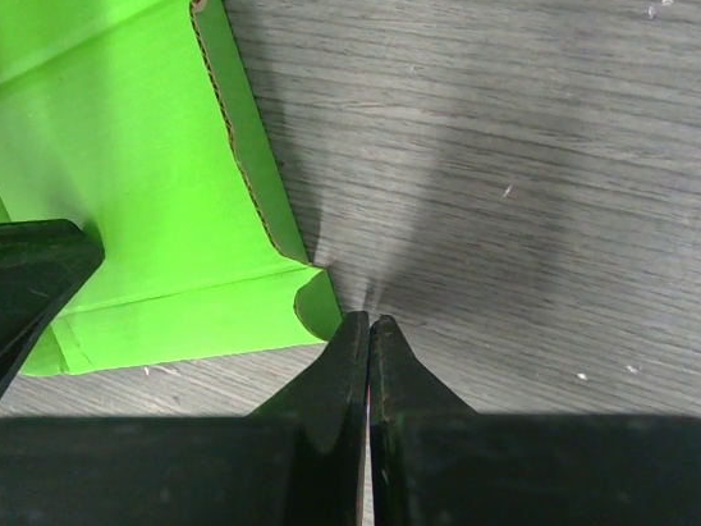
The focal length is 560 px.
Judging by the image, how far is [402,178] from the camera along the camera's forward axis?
0.14 meters

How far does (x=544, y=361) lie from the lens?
0.14 meters

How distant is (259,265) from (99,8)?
8.4cm

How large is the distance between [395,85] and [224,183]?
2.29 inches

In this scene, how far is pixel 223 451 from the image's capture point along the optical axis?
0.03 metres

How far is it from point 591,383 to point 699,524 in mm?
116

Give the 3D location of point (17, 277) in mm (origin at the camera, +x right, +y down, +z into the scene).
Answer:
(-96, 4, 164)

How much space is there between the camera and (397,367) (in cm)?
10.2

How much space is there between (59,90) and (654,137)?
6.56 inches

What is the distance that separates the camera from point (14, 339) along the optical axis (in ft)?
0.56

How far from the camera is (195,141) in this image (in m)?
0.16

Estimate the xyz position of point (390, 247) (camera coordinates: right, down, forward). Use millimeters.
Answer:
(11, -4, 147)

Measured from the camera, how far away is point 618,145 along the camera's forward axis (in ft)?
0.38

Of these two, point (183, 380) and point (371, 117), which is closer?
point (371, 117)

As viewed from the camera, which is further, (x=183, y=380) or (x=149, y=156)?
(x=183, y=380)

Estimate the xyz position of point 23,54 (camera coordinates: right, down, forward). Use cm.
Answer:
(-10.0, -6.4, 17.3)

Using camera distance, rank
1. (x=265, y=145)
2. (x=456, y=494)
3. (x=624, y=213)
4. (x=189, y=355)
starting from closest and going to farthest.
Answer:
(x=456, y=494) → (x=624, y=213) → (x=265, y=145) → (x=189, y=355)

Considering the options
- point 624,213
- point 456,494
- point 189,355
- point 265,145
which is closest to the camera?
point 456,494

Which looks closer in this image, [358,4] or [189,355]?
[358,4]

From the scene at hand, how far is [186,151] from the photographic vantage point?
0.530 feet

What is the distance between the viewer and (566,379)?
13.9cm

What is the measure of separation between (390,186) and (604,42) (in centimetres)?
5.8

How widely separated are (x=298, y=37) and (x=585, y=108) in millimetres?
71
